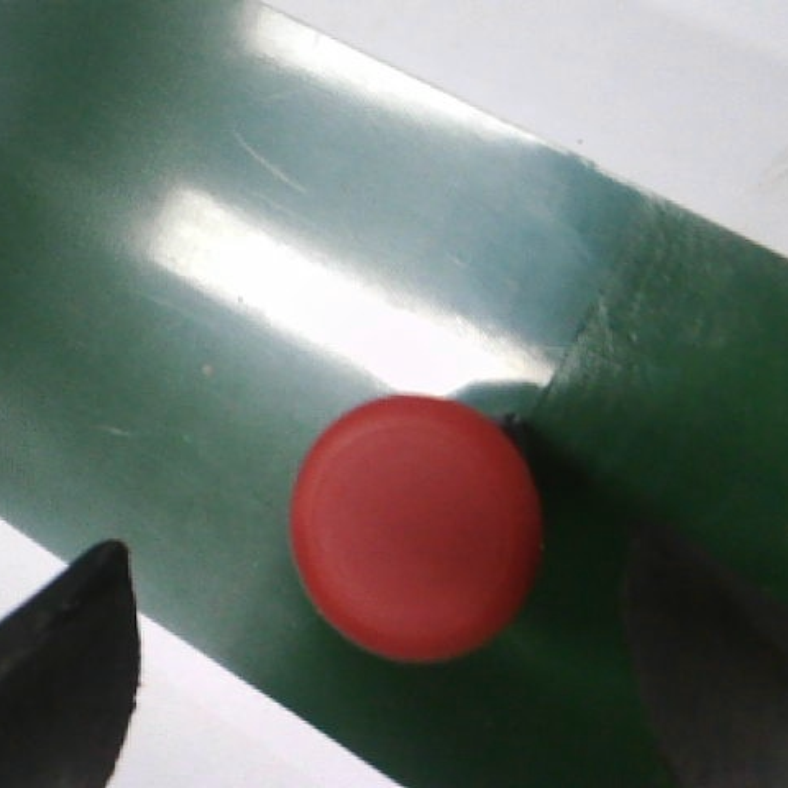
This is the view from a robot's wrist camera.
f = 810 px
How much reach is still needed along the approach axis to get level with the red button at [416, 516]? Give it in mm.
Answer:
16
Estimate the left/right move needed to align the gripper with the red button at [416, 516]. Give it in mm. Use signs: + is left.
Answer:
-4
